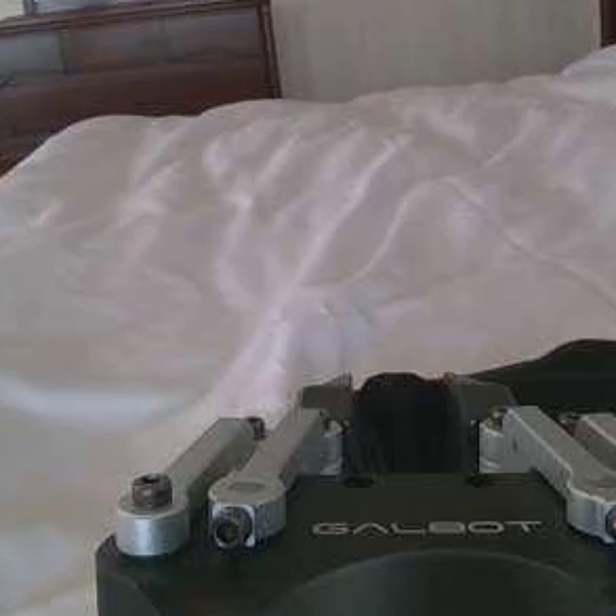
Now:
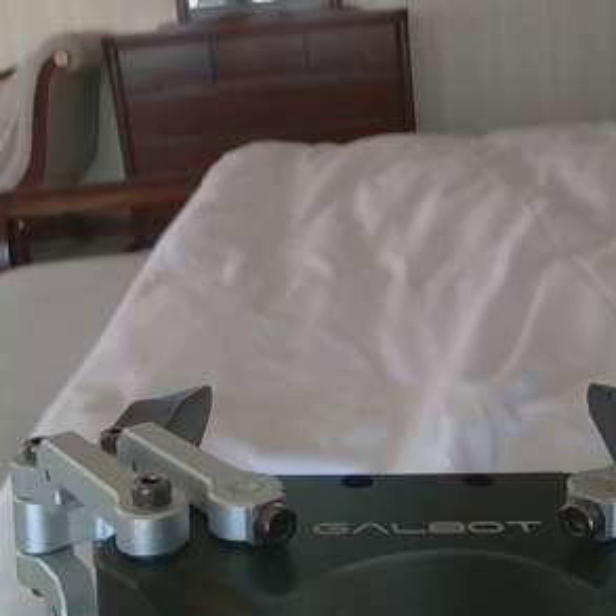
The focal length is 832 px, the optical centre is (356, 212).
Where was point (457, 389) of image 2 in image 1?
[298, 296]
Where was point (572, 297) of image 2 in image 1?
[440, 210]
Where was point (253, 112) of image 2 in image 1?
[110, 106]
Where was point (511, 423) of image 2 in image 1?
[365, 325]
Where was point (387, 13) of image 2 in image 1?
out of view
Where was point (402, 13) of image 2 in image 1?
out of view
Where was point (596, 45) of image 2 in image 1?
[461, 29]
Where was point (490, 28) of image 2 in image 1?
[356, 14]
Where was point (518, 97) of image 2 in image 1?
[388, 84]
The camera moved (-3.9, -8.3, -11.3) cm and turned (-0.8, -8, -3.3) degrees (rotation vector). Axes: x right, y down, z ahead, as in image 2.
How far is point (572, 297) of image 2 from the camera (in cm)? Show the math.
In image 1: (440, 210)
Lens distortion: small
Without the rotation = (440, 210) rotated by (0.8, 8, 3.3) degrees = (560, 207)
Disparity in y = 207 − 297 = -90 px
Pixels from centre = 207 − 212 = -5 px
Depth = (focal length × move down − pixels from centre × move ahead) ÷ disparity = (832 × (-8.3) − (-5) × (-11.3)) ÷ (-90) = (-6905.6 − 56.5) ÷ (-90) = -6962.1 ÷ (-90) = 77.4 cm
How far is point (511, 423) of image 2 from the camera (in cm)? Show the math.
In image 1: (365, 325)
Lens distortion: small
Without the rotation = (365, 325) rotated by (0.8, 8, 3.3) degrees = (476, 318)
Disparity in y = 318 − 423 = -105 px
Pixels from centre = 318 − 212 = 106 px
Depth = (focal length × move down − pixels from centre × move ahead) ÷ disparity = (832 × (-8.3) − 106 × (-11.3)) ÷ (-105) = (-6905.6 − (-1197.8)) ÷ (-105) = -5707.8 ÷ (-105) = 54.4 cm
